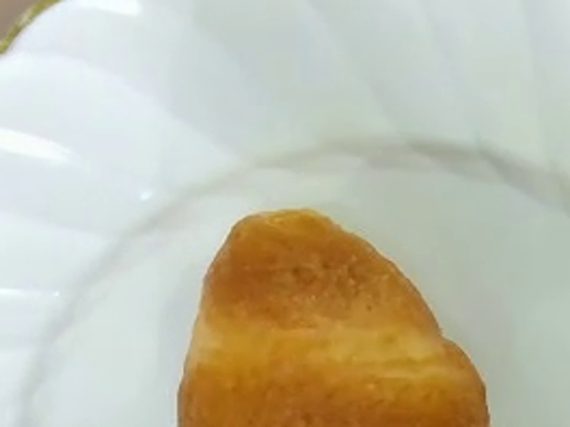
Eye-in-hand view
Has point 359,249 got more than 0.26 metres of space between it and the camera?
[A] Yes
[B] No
B
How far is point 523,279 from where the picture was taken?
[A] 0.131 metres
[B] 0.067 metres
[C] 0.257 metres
A
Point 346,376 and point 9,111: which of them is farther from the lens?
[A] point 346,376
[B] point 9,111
B
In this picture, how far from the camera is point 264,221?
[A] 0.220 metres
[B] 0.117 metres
B
